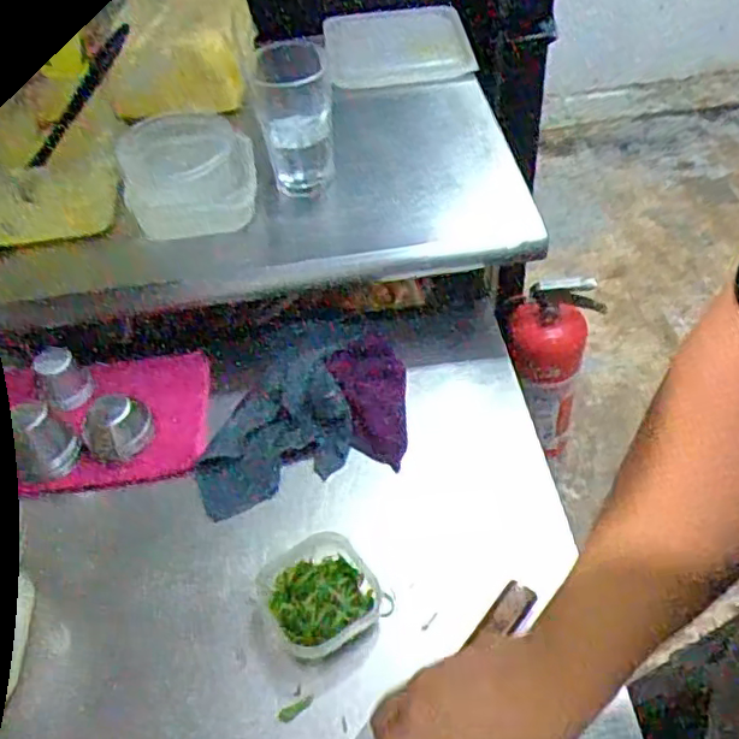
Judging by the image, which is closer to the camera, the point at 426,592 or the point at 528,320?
the point at 426,592

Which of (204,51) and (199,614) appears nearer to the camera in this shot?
(199,614)

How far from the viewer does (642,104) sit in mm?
2211

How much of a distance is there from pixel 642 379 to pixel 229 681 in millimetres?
1286

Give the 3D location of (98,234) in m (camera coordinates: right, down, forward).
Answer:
(-0.261, -0.130, 0.697)

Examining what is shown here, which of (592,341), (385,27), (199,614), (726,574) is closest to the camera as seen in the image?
(726,574)

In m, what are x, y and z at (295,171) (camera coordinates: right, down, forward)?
(-0.077, -0.205, 0.752)

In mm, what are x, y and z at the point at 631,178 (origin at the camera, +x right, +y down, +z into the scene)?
(739, -539, 2047)

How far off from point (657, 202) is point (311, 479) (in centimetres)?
166.3

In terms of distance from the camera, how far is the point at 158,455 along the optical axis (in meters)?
0.66

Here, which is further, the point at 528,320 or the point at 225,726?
the point at 528,320

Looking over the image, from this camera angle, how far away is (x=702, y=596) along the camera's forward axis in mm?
358

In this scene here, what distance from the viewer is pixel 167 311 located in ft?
2.28

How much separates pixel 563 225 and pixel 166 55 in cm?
135.7

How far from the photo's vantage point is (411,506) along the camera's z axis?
0.64 metres

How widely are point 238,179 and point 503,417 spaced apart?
346mm

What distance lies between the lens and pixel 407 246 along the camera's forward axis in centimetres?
70.4

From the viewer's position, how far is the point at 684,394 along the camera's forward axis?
1.255 feet

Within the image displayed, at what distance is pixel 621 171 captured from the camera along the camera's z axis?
6.714 feet

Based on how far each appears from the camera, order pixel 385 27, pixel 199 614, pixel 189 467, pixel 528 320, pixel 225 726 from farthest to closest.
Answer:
pixel 528 320 → pixel 385 27 → pixel 189 467 → pixel 199 614 → pixel 225 726

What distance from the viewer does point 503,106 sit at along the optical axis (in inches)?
49.25

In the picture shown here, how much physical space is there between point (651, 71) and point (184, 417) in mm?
2072

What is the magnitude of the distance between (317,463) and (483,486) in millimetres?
152
